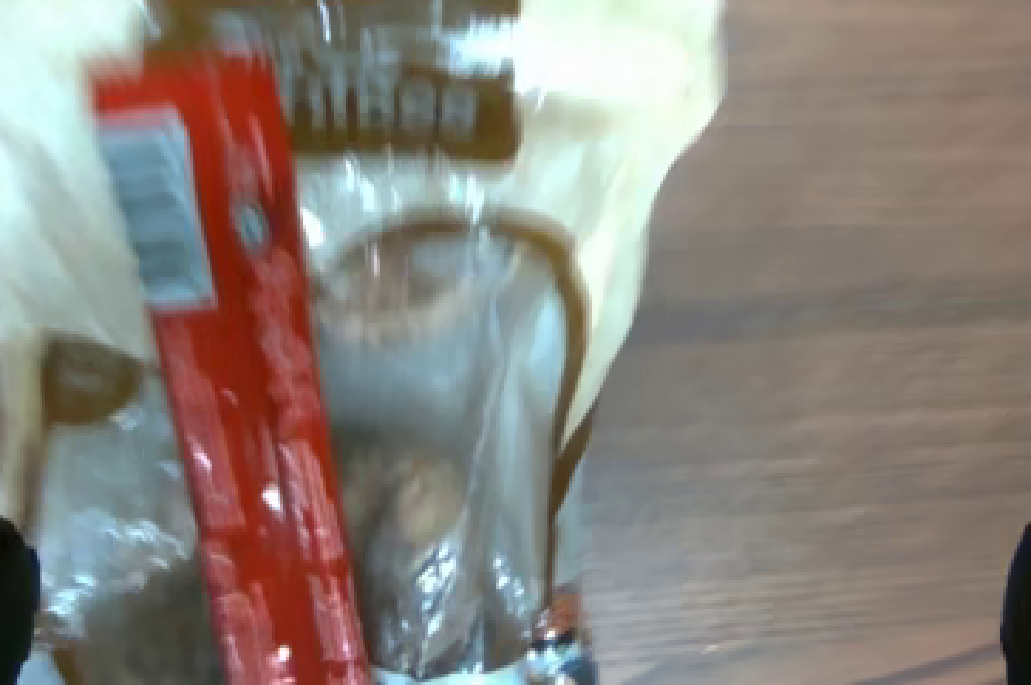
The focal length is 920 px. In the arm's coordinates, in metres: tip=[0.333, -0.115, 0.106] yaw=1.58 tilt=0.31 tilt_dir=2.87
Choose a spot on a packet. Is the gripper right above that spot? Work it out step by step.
Packet: at (465, 4)
Spot straight below the gripper: (461, 351)
Error right in the picture ≈ 0.002 m
Error up in the picture ≈ 0.067 m
Picture right, in the arm's axes = (cos(yaw), sin(yaw)) = (cos(1.58), sin(1.58)) = (-0.009, 1.000)
Picture up, in the arm's axes = (-sin(yaw), cos(yaw)) = (-1.000, -0.009)
Move = error right × picture right + error up × picture up = 0.002 × (-0.009, 1.000) + 0.067 × (-1.000, -0.009) = (-0.067, 0.001) m
Target = tip + move = (0.333, -0.115) + (-0.067, 0.001) = (0.266, -0.114) m
Distance to move = √((-0.067)² + 0.001²) = 0.067 m
Lined up (within 0.02 m)? 0.067 ≥ 0.02, so no
